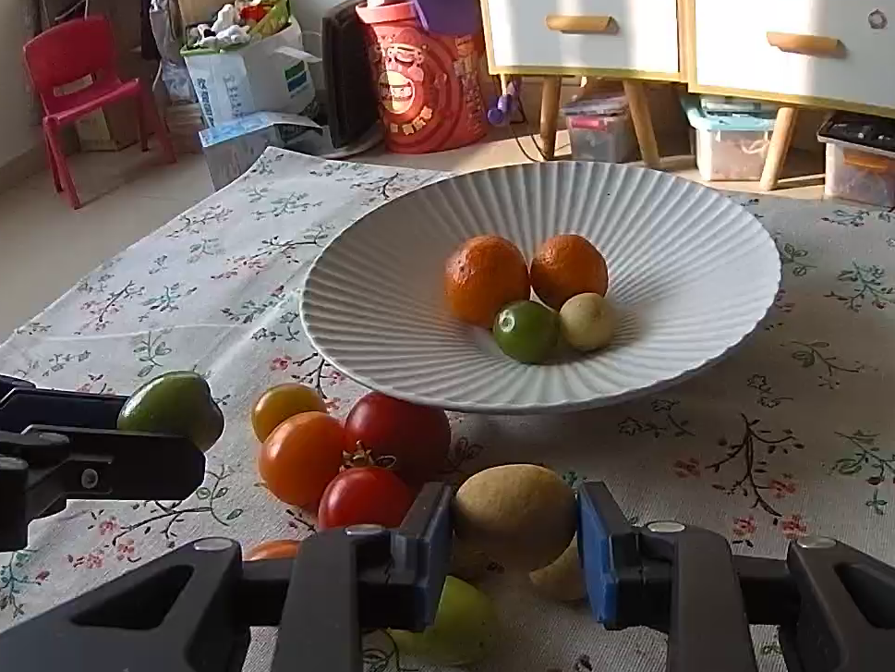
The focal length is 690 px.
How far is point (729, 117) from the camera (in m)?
1.153
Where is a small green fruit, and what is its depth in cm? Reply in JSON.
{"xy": [526, 333], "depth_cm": 28.2}
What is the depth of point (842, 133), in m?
1.031
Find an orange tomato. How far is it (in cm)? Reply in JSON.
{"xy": [302, 458], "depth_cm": 24.1}
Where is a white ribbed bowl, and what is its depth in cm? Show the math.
Position in the image: (685, 275)
Edges: (299, 288), (780, 288)
Apparent size = 780 - 299 = 481 px
Physical size ~ 20.5 cm
Depth = focal length * physical size / apparent size = 690 * 20.5 / 481 = 29.4 cm
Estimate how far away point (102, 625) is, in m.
0.067
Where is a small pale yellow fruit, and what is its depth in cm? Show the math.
Position in the image: (588, 322)
Edges: (585, 293), (593, 350)
Apparent size = sqrt((593 - 585)**2 + (350 - 293)**2) = 58 px
Physical size ~ 2.4 cm
Depth = focal length * physical size / apparent size = 690 * 2.4 / 58 = 28.6 cm
